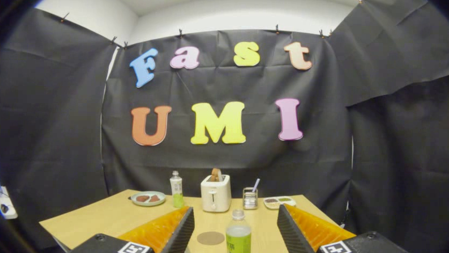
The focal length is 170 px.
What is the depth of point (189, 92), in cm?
107.8
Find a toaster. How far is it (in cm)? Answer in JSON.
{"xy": [215, 192], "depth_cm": 72.2}
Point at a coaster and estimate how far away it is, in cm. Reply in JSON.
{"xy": [211, 237], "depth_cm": 49.2}
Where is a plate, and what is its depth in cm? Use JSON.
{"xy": [147, 198], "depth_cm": 77.3}
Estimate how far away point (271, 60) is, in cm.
109.4
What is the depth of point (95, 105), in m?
0.938
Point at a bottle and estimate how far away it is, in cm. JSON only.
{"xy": [239, 245], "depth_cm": 30.9}
